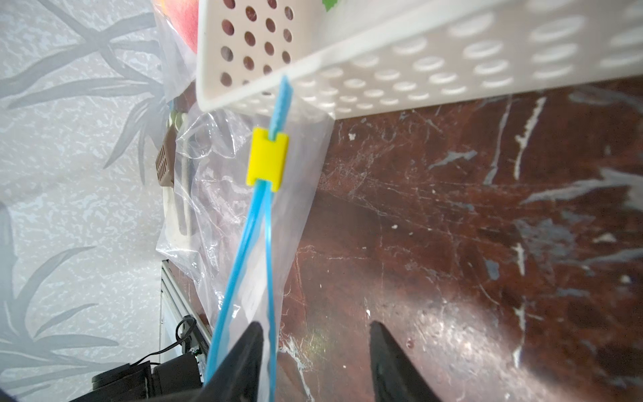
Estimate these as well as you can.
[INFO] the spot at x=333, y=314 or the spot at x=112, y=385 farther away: the spot at x=112, y=385
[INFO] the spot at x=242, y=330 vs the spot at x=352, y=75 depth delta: 5.9 in
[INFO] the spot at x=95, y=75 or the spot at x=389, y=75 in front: the spot at x=389, y=75
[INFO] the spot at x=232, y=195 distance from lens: 11.4 in
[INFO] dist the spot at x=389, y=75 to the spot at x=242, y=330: 9.6 in
